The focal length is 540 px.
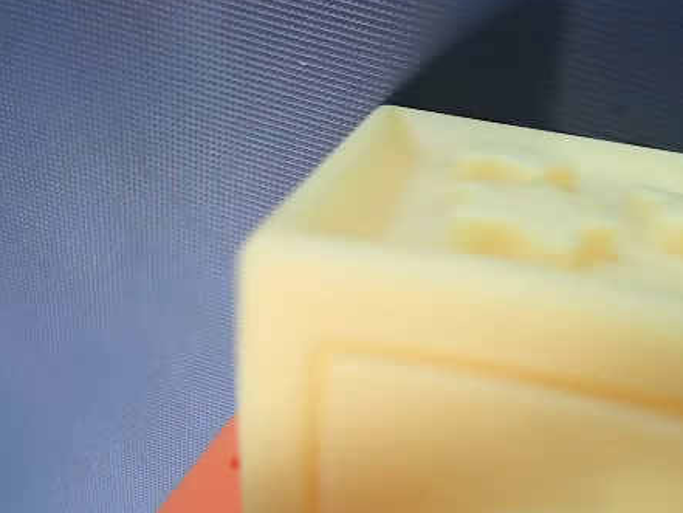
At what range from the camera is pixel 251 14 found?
12.6cm

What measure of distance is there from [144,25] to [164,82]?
0.048ft

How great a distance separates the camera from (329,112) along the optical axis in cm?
13.4

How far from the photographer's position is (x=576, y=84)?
12.0 centimetres

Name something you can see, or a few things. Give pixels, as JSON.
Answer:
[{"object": "yellow block", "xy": [522, 371]}]

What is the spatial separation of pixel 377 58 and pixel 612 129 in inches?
2.18

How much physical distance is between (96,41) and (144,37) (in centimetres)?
1.4

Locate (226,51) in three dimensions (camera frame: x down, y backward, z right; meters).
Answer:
(-0.051, -0.132, -0.029)

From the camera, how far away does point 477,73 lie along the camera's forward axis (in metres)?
0.122

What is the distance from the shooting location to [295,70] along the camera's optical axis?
0.130 metres

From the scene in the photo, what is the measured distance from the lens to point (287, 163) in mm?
143

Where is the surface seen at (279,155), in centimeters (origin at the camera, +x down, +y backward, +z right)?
(-2.7, -14.2, -1.6)

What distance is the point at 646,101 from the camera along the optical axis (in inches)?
4.67

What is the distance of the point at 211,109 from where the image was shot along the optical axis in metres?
0.140
